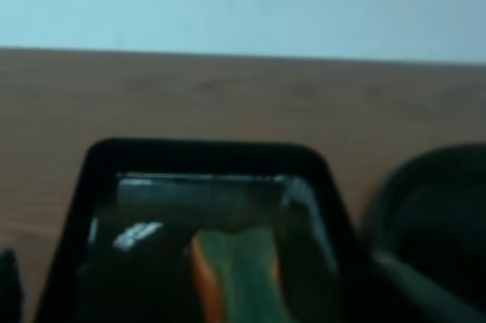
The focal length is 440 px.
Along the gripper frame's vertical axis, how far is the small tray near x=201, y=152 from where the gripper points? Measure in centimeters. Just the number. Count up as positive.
-11.1
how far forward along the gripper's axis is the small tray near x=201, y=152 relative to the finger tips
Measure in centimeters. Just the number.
23.9
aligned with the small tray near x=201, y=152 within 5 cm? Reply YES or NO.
NO
